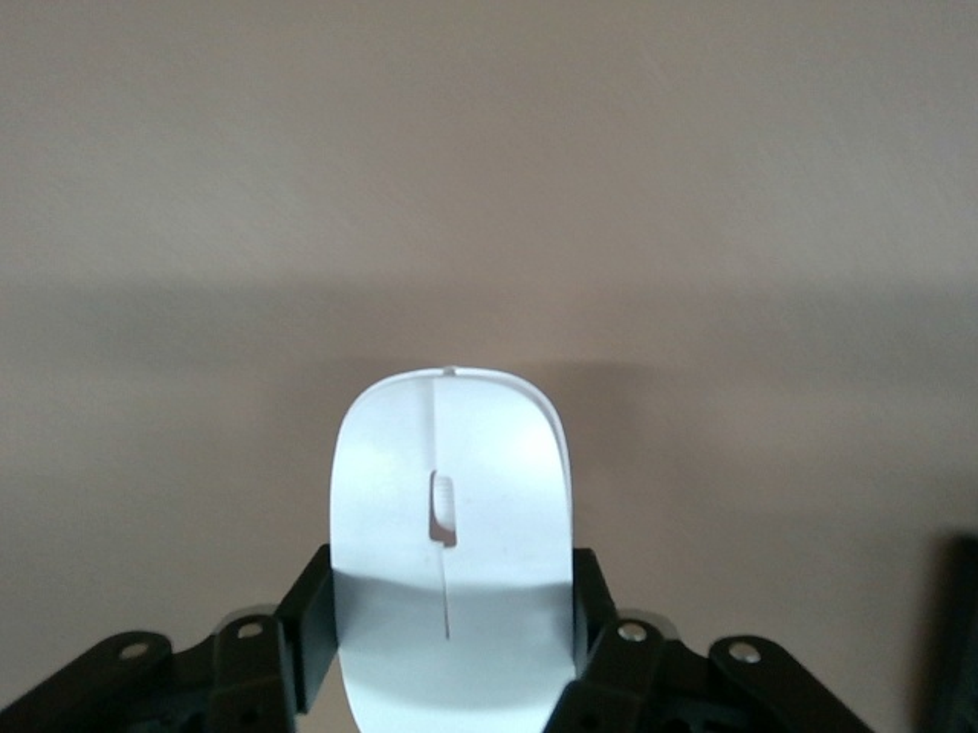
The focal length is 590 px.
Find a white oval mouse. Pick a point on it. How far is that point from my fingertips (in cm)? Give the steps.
Where the fingertips would meet: pixel (456, 596), depth ≈ 16.4 cm
White oval mouse: pixel (450, 495), depth ≈ 12.8 cm
Ahead = object depth − fingertip depth = 12.8 − 16.4 = -3.6 cm
Right of the fingertips ≈ 0.1 cm
Down from the fingertips ≈ -3.6 cm
Straight-line distance = √(ahead² + right² + down²) = √((-3.6)² + 0.1² + (-3.6)²) = 5.1 cm
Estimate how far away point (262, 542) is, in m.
0.21
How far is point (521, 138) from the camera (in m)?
0.18
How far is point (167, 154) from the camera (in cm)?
19.1
